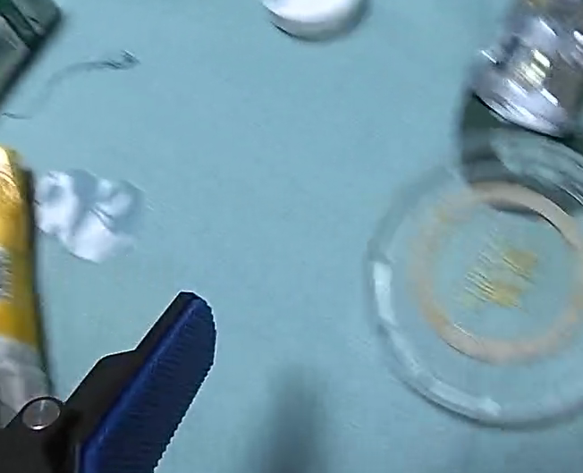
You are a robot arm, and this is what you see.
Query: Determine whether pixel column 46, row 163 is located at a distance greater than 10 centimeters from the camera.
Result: Yep
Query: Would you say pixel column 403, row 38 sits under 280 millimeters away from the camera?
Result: Yep
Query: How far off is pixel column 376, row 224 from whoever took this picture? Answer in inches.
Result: About 6.8 inches from the camera.
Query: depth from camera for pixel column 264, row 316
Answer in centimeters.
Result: 17.2 centimeters from the camera.
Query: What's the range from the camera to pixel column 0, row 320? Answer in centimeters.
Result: Looks like 16.7 centimeters.
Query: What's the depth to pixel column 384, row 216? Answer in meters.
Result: Close to 0.174 meters.
